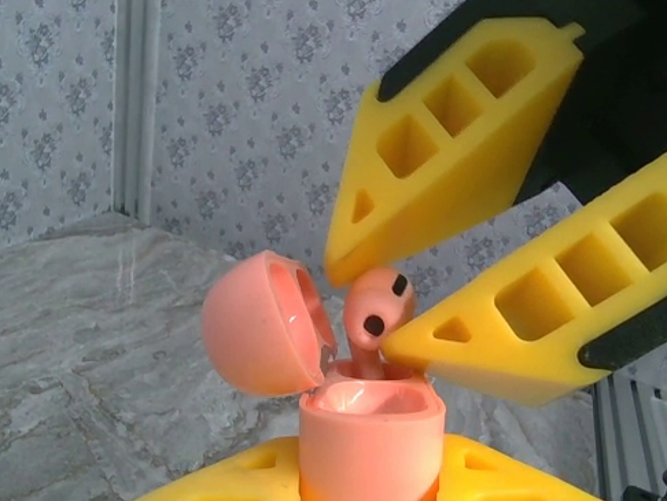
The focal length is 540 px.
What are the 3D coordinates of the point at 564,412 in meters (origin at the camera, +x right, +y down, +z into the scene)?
(0.261, 0.183, 0.592)

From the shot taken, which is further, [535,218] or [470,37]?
[535,218]

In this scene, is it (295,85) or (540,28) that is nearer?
(540,28)

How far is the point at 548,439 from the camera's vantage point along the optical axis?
21.43 inches

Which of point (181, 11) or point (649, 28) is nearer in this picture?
point (649, 28)

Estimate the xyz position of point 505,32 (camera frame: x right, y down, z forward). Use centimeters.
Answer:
(3.2, -4.1, 10.1)

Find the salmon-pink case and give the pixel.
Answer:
(372, 487)

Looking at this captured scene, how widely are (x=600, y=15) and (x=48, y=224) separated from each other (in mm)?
787

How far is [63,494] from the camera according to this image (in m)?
0.38

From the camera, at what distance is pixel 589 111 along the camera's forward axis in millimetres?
114

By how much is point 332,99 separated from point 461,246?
0.26m

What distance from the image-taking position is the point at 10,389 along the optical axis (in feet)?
1.51

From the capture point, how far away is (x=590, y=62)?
3.87 inches

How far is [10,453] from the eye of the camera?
40.2 cm

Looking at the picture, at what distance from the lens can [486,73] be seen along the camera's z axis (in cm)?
10.5

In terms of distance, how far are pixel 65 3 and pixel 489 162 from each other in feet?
2.36

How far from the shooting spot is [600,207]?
0.08 meters

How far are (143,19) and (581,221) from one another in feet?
2.65
